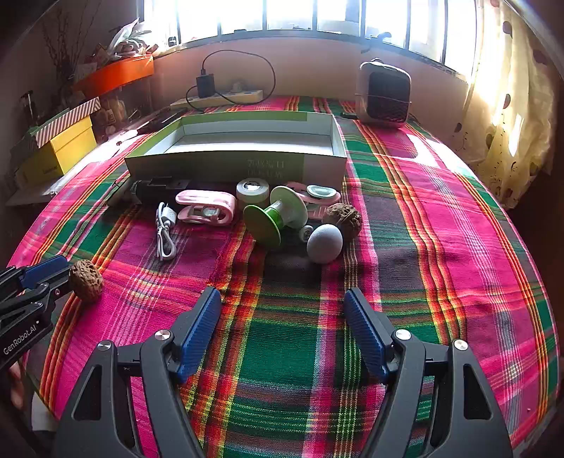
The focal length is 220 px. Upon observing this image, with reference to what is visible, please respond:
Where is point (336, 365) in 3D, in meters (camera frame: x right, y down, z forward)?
(0.029, 0.067, 0.095)

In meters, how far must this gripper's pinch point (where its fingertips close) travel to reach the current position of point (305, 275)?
0.02

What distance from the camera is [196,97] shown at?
48.7 cm

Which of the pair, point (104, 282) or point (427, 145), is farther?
point (427, 145)

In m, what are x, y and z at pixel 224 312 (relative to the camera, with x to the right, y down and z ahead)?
(-0.032, 0.044, 0.118)

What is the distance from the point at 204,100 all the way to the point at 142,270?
1.685 feet

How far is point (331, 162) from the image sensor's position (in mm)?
179

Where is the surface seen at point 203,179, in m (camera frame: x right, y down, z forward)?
(-0.078, -0.058, 0.205)

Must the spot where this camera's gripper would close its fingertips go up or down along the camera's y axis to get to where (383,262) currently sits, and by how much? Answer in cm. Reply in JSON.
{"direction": "up", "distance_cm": 1.9}

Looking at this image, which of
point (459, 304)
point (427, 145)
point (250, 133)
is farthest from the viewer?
point (427, 145)

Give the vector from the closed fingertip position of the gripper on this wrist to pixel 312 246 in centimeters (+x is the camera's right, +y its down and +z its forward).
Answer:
(1.9, -3.0, 0.2)

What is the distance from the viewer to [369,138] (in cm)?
30.4

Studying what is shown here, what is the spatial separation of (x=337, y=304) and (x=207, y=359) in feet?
0.26

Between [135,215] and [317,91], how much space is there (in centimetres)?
59.6

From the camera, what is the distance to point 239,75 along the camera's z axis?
1.678ft

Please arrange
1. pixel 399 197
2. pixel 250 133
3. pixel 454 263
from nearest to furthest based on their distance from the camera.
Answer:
pixel 454 263 → pixel 399 197 → pixel 250 133

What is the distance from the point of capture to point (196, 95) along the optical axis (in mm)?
548

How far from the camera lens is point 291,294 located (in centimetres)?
12.6

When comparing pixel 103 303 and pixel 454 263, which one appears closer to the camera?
pixel 103 303

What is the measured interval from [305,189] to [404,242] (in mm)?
90

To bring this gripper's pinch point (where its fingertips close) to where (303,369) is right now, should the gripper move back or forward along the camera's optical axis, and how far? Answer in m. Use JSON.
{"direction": "back", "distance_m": 0.034}

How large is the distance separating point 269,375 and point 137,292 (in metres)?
0.10

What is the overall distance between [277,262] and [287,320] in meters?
0.04

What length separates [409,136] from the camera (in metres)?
0.35

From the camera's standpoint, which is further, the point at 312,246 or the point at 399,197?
the point at 399,197

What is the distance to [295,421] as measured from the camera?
0.07 m

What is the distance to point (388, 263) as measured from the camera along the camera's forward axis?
0.14 meters
